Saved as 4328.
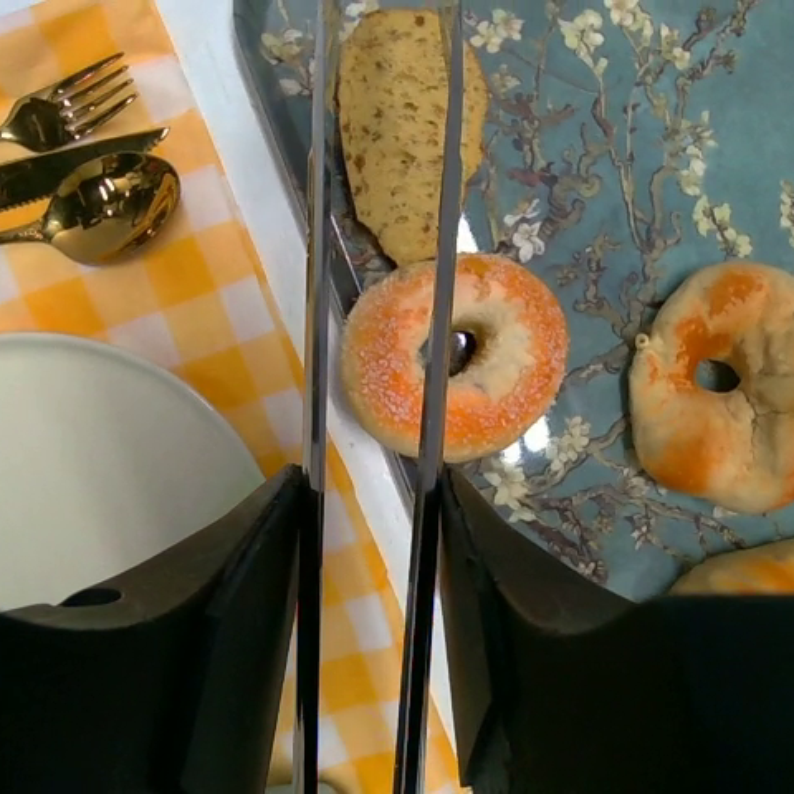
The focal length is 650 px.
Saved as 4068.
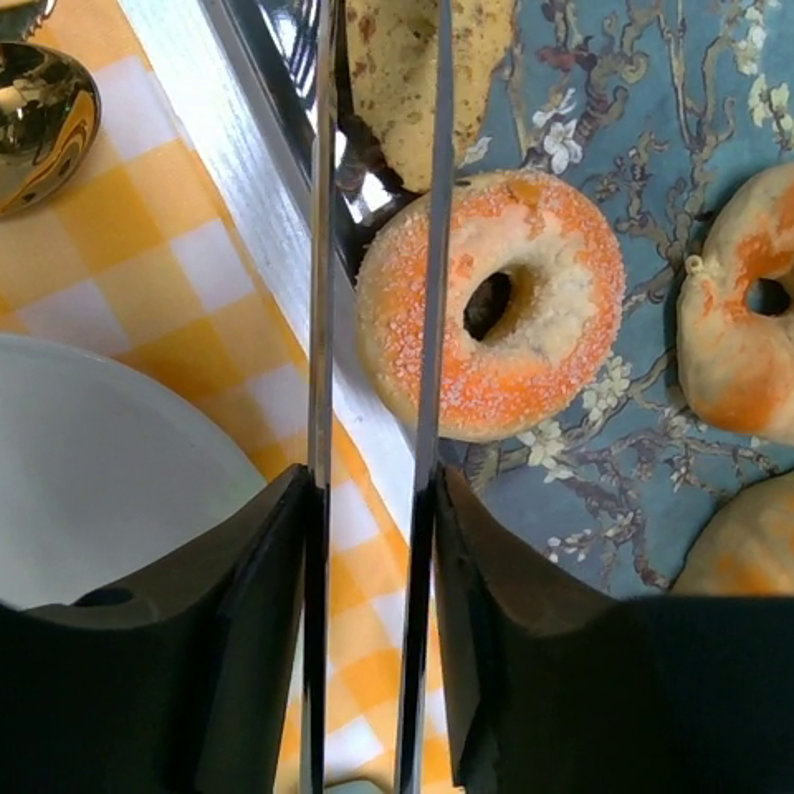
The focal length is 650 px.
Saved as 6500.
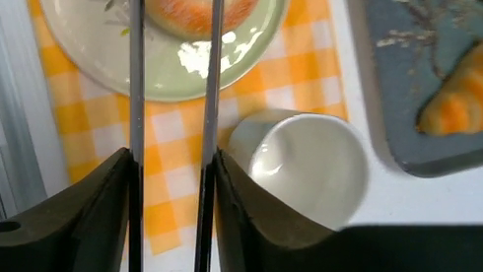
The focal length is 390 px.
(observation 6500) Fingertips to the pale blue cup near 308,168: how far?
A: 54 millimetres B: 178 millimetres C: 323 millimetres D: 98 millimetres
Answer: B
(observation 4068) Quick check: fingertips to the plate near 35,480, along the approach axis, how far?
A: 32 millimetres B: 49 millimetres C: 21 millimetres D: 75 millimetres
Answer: A
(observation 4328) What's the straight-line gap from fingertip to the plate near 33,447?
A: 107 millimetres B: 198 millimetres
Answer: B
